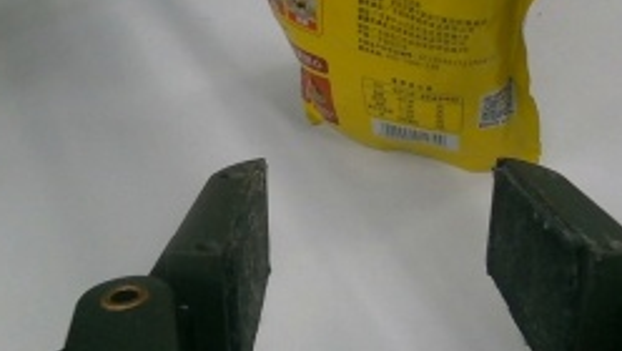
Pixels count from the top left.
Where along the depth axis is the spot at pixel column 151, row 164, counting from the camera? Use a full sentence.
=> The spot at pixel column 151, row 164 appears at a camera distance of 0.250 metres.
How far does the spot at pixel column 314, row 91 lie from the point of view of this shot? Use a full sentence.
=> The spot at pixel column 314, row 91 appears at a camera distance of 0.215 metres.
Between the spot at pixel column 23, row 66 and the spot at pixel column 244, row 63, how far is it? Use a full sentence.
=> The Euclidean distance from the spot at pixel column 244, row 63 to the spot at pixel column 23, row 66 measures 0.129 metres.
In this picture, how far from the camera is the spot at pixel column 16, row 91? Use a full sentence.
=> The spot at pixel column 16, row 91 is at a depth of 0.295 metres.
